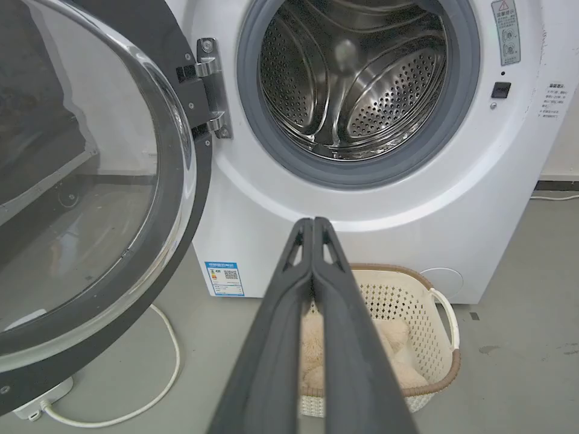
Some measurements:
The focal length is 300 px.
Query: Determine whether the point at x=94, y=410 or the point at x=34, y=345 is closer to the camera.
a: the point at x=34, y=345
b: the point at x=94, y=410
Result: a
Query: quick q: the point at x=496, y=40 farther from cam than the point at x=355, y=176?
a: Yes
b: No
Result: b
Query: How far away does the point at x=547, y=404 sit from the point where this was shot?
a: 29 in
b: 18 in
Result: b
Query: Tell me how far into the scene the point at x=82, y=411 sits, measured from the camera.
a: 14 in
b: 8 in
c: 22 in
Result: c
